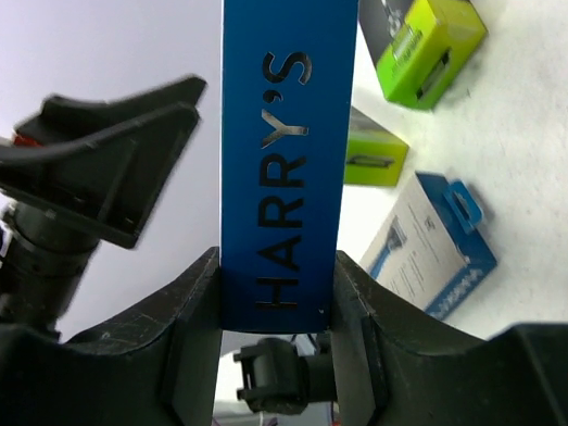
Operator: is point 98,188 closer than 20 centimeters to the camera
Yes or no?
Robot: no
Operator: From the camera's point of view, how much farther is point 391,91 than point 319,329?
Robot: 29.6 centimeters
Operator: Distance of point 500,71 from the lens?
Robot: 36.3 centimeters
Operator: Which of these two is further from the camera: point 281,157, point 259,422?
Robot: point 259,422
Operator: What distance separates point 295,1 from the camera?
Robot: 10.3 centimeters
